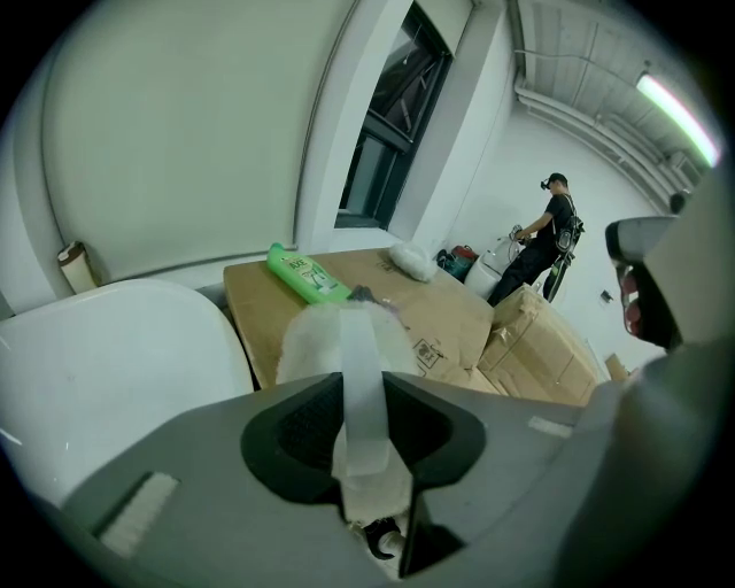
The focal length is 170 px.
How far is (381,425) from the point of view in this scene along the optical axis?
0.267 feet

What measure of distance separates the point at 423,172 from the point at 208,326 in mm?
1367

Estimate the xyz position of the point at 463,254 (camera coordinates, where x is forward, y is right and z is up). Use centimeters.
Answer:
(209.8, 130.6, 49.0)

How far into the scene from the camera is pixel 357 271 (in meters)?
0.481

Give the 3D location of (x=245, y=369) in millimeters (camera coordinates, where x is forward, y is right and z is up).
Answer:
(222, -184, -120)

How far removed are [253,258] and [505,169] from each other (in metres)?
2.840

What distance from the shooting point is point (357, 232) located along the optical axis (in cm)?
111.1

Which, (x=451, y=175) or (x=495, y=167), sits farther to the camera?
(x=495, y=167)

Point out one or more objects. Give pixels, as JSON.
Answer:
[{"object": "strip", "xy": [363, 391]}, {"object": "person", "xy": [549, 236]}]

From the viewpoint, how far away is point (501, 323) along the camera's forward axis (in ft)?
1.575

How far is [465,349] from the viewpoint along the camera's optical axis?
0.373 m

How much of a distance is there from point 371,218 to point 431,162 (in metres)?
0.614

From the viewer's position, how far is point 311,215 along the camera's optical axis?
552 millimetres

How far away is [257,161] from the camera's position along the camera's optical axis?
0.417m

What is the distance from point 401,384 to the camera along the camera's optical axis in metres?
0.081

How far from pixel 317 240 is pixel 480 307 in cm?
64.5

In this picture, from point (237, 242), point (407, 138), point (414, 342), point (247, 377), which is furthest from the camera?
point (407, 138)

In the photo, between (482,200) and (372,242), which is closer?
(372,242)
